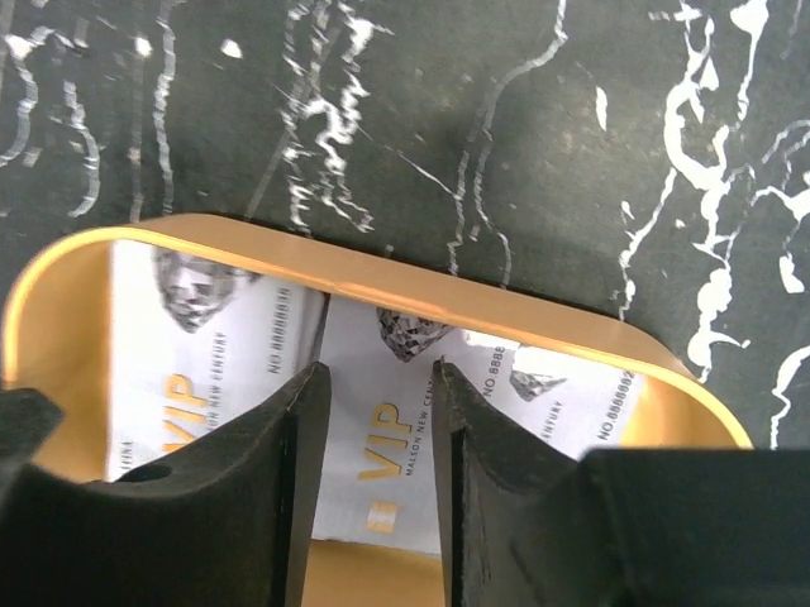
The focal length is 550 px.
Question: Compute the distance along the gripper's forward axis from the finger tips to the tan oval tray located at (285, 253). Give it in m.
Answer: ~0.017 metres.

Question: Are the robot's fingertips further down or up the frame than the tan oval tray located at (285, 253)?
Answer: Down.

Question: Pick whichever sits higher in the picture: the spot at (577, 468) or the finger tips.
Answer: The finger tips.

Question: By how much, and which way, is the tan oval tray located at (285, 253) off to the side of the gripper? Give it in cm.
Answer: 2.2 centimetres to the left.

